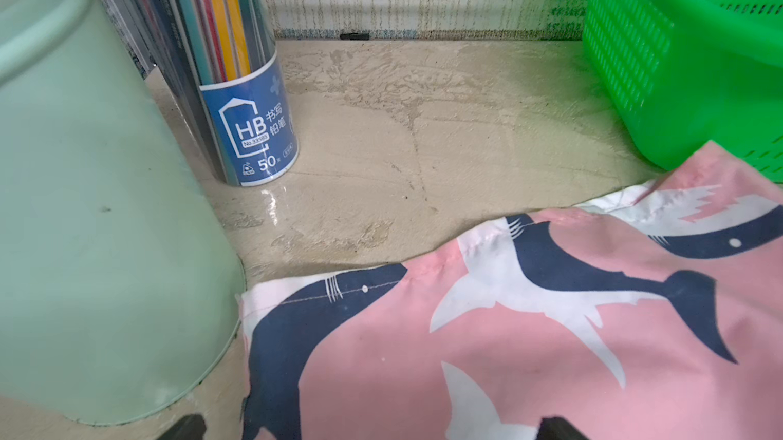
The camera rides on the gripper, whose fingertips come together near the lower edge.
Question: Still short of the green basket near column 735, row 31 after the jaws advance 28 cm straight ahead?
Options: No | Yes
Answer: No

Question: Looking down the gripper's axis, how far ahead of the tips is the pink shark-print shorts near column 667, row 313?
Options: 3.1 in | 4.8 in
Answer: 3.1 in

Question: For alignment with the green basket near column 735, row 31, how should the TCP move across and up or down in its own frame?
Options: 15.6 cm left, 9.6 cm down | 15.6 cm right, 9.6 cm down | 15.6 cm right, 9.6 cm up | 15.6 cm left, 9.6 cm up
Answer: 15.6 cm right, 9.6 cm up

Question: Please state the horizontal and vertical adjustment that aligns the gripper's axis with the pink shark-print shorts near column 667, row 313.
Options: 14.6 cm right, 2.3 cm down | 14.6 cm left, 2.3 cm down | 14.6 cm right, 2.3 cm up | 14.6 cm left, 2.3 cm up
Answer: 14.6 cm right, 2.3 cm down

